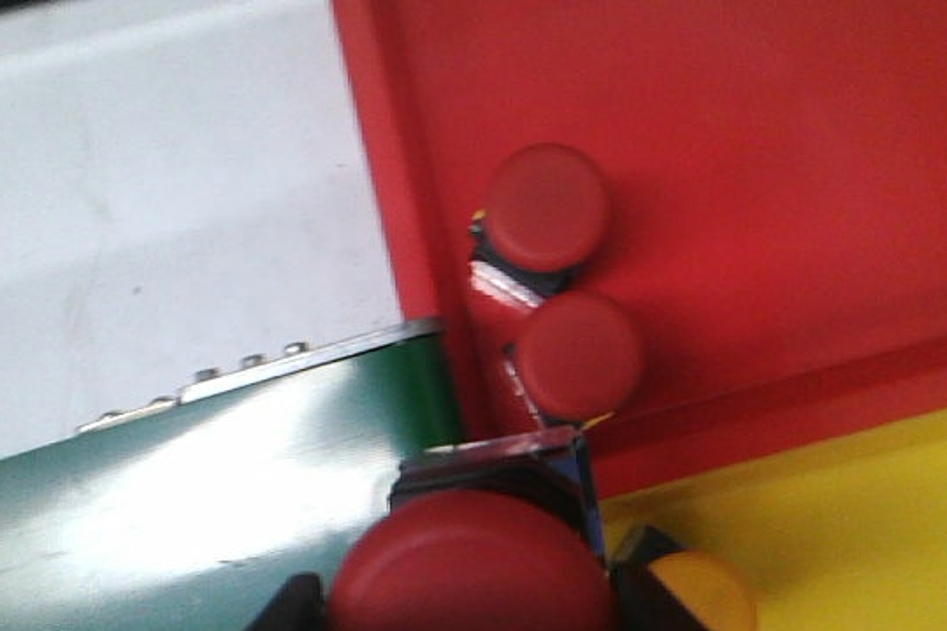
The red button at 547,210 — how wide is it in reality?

Maybe 0.036 m.

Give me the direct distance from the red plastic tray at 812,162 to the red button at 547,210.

Around 0.137 m.

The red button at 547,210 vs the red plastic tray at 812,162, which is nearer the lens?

Closer: the red button

